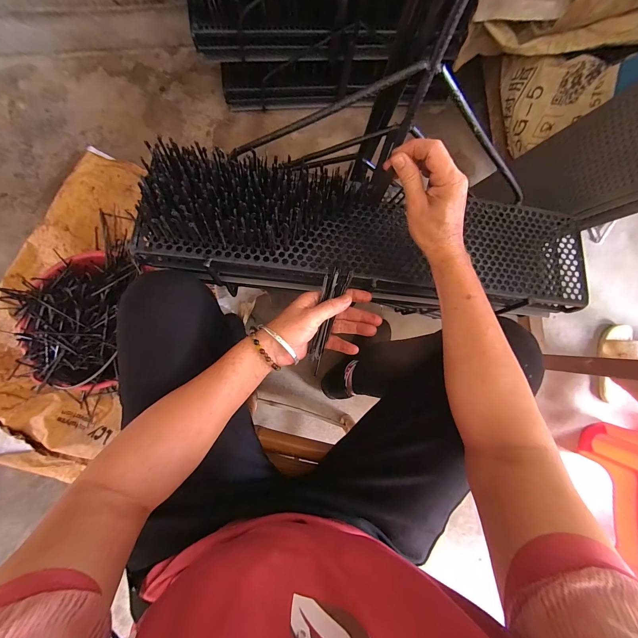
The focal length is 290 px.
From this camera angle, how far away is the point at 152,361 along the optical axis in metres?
0.336

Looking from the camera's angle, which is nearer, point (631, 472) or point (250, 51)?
point (250, 51)

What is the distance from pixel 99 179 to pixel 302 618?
97.0 cm

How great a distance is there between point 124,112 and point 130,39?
17.8 centimetres

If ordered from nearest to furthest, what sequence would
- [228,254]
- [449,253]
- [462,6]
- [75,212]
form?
[462,6] → [449,253] → [228,254] → [75,212]

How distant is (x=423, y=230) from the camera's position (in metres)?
0.315

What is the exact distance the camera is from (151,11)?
28.20 inches

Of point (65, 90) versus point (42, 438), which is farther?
point (65, 90)

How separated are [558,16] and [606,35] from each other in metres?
0.105

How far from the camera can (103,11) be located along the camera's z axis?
2.299 ft

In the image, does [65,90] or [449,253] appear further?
[65,90]

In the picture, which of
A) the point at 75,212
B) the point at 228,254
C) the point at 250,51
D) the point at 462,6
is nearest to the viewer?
the point at 462,6

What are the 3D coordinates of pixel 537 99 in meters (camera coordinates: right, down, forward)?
(0.506, -0.508, 0.680)

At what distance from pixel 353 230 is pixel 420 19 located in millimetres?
202

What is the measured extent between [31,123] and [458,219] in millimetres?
1116

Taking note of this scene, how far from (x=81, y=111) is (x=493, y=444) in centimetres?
118.0

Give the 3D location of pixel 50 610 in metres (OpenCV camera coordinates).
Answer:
(-0.157, 0.171, 0.166)

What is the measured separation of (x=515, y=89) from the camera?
734 millimetres

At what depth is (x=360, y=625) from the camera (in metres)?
0.198

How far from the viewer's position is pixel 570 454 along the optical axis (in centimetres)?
84.7

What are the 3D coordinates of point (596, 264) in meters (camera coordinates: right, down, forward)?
(0.867, -0.170, 0.916)

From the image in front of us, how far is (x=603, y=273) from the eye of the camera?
91.2 cm

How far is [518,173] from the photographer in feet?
1.916
